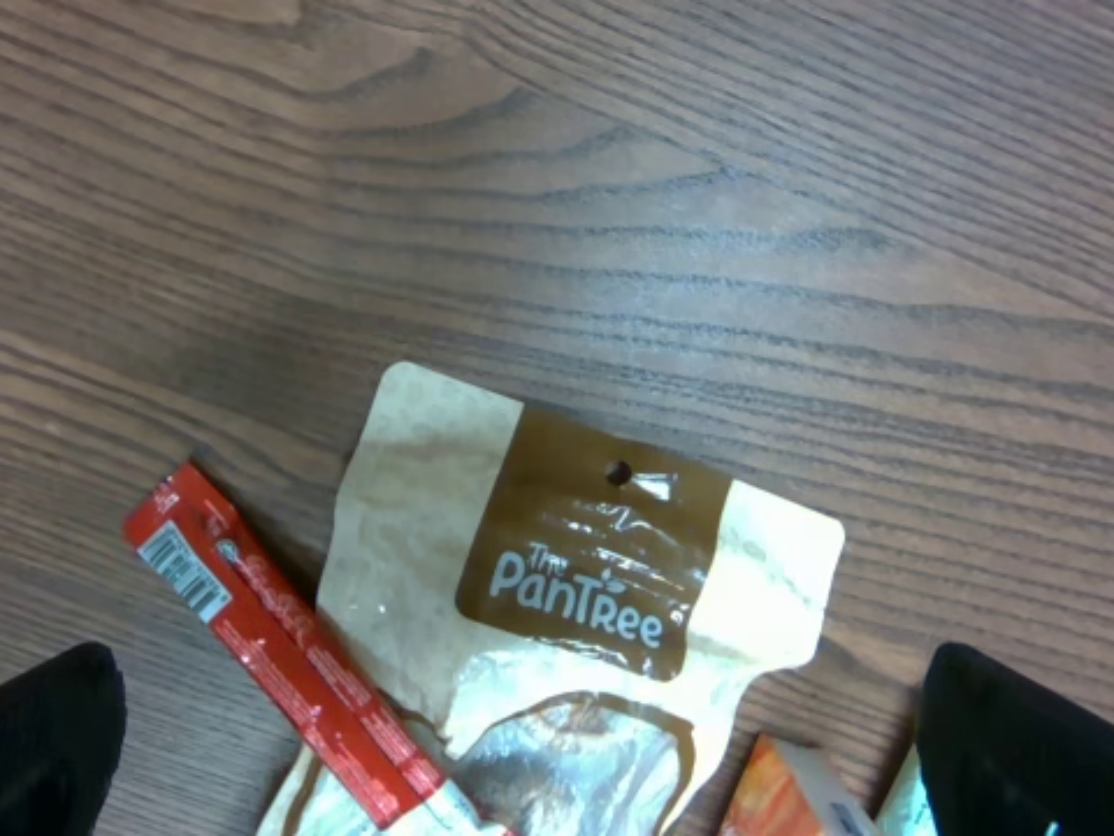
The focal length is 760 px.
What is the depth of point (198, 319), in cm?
22.8
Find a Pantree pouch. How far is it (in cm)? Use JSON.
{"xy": [569, 584], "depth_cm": 22.0}
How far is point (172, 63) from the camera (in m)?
0.216
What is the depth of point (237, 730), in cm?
25.1
